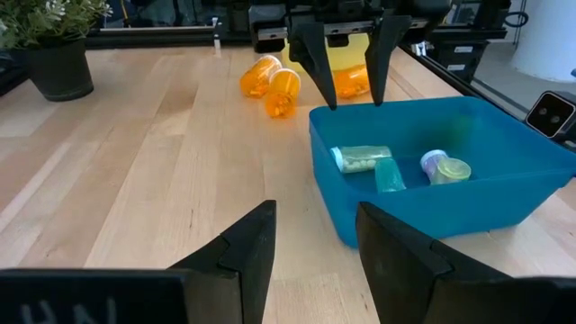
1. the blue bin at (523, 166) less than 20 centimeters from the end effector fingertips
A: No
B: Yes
A
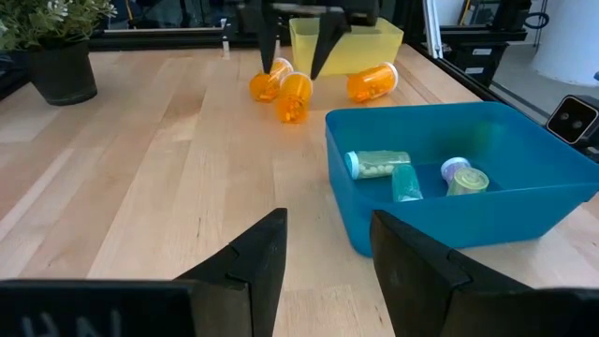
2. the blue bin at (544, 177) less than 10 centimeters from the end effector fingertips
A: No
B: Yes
A
